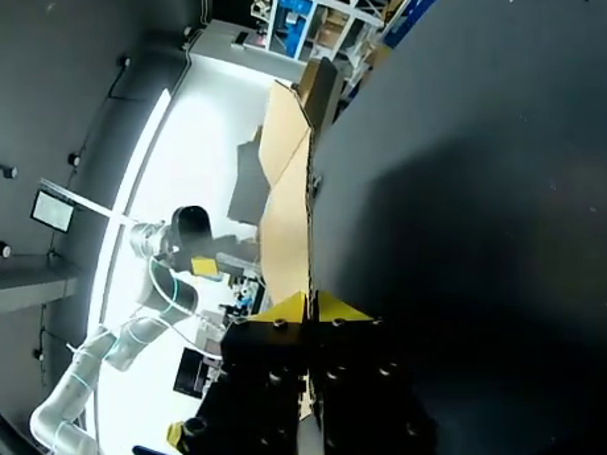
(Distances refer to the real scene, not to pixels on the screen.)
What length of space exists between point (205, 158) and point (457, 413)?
3628mm

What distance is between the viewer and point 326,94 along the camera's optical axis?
210.2 cm

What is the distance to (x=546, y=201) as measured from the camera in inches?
3.58

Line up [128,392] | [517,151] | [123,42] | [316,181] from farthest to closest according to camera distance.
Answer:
[128,392], [123,42], [316,181], [517,151]

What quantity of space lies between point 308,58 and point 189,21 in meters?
1.83

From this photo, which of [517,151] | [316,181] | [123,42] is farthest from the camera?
[123,42]

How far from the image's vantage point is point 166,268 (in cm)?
48.8

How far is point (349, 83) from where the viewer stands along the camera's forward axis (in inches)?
116.45

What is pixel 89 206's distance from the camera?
128.5 centimetres

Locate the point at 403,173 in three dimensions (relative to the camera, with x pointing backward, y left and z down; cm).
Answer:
(-24.9, -9.5, -5.0)

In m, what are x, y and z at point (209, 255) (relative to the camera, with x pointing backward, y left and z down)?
(-0.455, 0.160, 0.049)

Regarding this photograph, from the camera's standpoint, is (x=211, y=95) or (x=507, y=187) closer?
(x=507, y=187)

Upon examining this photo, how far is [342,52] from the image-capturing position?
9.831ft

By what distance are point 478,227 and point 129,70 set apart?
4270 mm

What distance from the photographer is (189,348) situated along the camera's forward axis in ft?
9.82

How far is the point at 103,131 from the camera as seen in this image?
2.82 m

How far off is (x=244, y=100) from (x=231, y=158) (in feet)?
2.75

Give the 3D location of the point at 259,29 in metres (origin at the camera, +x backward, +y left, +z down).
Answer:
(-2.936, 0.610, -2.559)

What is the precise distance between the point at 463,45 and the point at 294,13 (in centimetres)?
310.5

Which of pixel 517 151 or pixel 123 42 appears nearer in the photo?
pixel 517 151

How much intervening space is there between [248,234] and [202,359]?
1.68 m

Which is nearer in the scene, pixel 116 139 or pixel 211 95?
pixel 116 139

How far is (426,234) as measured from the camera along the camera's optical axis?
0.19m
